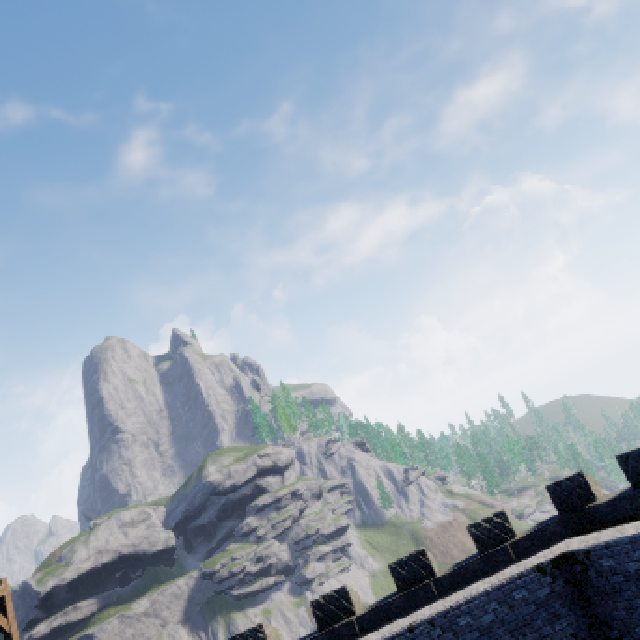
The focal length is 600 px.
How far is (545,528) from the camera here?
19381mm

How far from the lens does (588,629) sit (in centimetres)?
1497

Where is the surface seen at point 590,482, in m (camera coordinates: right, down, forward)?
(8.74, 5.04, 19.35)

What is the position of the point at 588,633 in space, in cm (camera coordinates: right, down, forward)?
(651, 735, 1496)

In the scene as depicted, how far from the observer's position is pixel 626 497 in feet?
58.7

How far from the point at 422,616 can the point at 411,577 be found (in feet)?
14.0

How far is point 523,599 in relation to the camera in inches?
606

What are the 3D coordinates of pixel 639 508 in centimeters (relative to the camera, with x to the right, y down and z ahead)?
(937, 535, 1765)

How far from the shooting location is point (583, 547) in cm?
1486

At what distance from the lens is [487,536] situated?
19870 mm

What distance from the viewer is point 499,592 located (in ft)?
51.0

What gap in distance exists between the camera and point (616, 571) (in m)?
14.2

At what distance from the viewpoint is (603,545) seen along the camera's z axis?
1438cm
